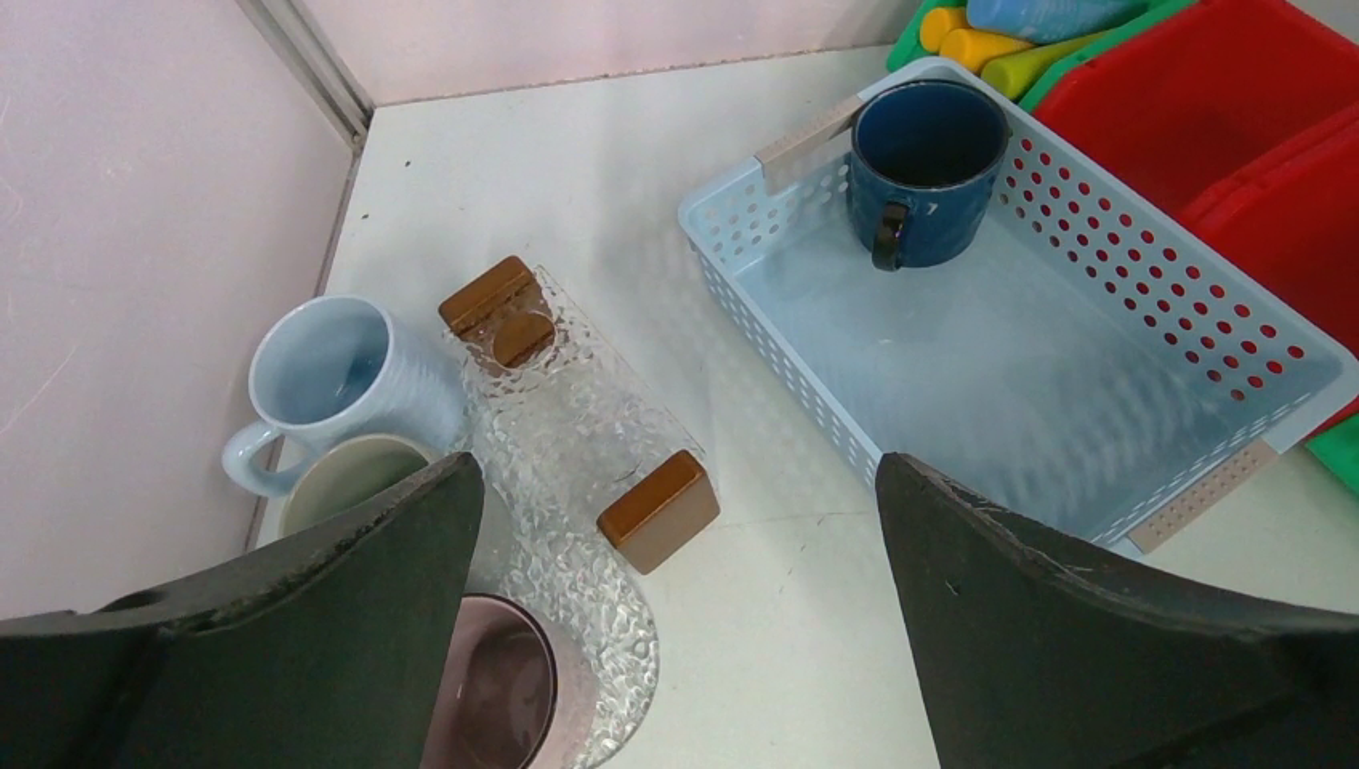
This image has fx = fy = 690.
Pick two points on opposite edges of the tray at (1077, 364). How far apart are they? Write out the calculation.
True size: about 29.6 cm
Edge pixels: (758, 155), (1217, 499)
Apparent size = sqrt((1217 - 758)^2 + (499 - 155)^2) = 574 px
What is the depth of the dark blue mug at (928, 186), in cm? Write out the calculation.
True size: about 11.3 cm
Edge pixels: (928, 80), (928, 265)
Apparent size = 265 - 80 = 185 px
Distance from the camera = focal length * true size / apparent size = 690 * 11.3 / 185 = 42.1 cm
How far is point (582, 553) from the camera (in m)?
0.415
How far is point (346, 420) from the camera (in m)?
0.380
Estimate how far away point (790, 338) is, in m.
0.457
